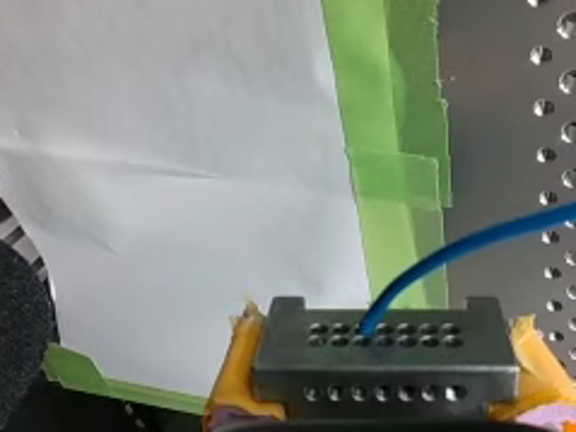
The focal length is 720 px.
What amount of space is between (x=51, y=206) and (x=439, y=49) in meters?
0.289

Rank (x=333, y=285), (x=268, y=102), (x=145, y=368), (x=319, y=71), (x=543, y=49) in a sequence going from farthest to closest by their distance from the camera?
(x=145, y=368)
(x=333, y=285)
(x=268, y=102)
(x=319, y=71)
(x=543, y=49)

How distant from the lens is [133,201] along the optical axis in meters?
0.409

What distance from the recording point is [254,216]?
362 mm

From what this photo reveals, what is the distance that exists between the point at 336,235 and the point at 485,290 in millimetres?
74

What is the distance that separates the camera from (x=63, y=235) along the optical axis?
18.71 inches

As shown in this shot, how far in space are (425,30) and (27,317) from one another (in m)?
0.369

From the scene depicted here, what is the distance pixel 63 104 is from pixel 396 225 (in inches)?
7.27

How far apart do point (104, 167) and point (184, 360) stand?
149 millimetres

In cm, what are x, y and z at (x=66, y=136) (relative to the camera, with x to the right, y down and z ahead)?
(-11.6, -4.2, 40.4)

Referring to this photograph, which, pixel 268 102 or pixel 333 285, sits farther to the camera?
pixel 333 285

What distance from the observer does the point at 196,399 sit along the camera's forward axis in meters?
0.511

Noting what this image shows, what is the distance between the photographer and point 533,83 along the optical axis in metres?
0.246

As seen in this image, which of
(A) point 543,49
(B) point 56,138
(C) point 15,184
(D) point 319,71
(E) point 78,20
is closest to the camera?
(A) point 543,49

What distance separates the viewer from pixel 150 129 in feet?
1.189

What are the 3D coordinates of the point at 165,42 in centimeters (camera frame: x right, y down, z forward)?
(-5.1, -7.3, 31.8)

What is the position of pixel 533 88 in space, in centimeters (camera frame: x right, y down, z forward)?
(8.5, -4.5, 24.7)

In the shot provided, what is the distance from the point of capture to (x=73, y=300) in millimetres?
515

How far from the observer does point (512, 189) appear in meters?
0.278

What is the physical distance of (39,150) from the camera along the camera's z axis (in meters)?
0.427

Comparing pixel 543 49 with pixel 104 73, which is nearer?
pixel 543 49

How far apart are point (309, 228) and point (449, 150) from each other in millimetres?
91
